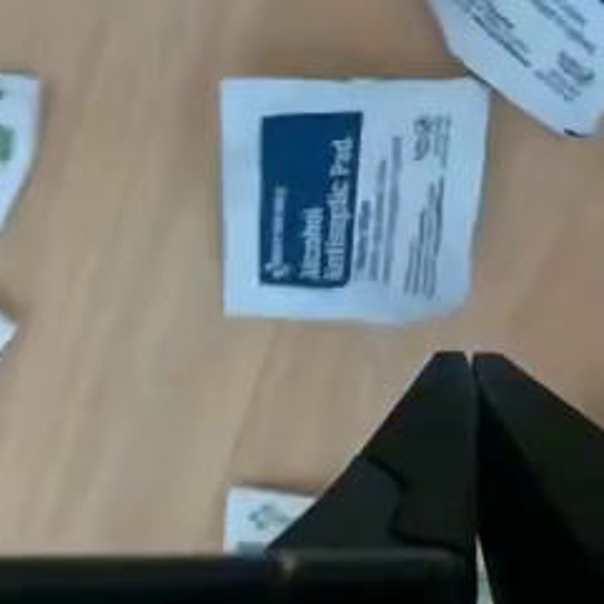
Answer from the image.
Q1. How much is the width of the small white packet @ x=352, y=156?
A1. around 4.8 cm

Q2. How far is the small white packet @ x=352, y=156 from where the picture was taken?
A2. around 15.1 cm

